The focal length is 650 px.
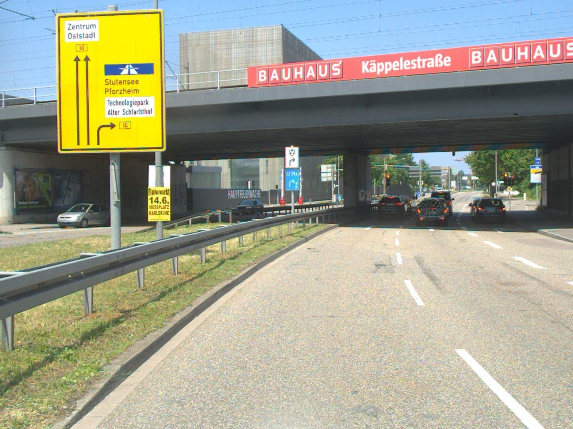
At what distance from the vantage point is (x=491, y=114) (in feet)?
99.0

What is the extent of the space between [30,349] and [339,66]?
26507mm

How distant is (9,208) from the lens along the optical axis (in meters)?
41.6

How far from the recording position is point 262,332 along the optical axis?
781cm

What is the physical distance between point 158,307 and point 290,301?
2357 mm

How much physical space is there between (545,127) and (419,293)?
26.8 m

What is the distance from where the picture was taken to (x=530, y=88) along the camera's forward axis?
96.5 ft

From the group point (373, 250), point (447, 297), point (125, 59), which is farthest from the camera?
point (373, 250)

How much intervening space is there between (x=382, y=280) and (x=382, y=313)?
136 inches

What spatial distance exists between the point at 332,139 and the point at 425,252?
2222 centimetres

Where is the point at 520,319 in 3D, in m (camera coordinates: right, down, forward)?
(3.26, 1.39, 8.98)

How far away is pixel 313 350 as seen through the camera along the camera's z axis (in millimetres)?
7066

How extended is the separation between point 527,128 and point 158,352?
32337 millimetres

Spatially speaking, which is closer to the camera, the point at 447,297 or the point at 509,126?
the point at 447,297

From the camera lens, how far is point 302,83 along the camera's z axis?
104 feet

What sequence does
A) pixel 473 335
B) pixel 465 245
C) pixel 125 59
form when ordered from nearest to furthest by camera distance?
pixel 473 335, pixel 125 59, pixel 465 245

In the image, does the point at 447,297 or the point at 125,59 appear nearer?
the point at 447,297

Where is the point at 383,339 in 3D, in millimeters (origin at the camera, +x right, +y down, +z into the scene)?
(1129, 1392, 7562)

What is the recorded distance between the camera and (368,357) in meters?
6.61

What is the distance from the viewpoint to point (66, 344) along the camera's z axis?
635 centimetres

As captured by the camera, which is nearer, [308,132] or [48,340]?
[48,340]

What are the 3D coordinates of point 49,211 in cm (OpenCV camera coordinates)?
(-1641, -23, 4547)

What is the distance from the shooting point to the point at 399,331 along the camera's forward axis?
800 cm
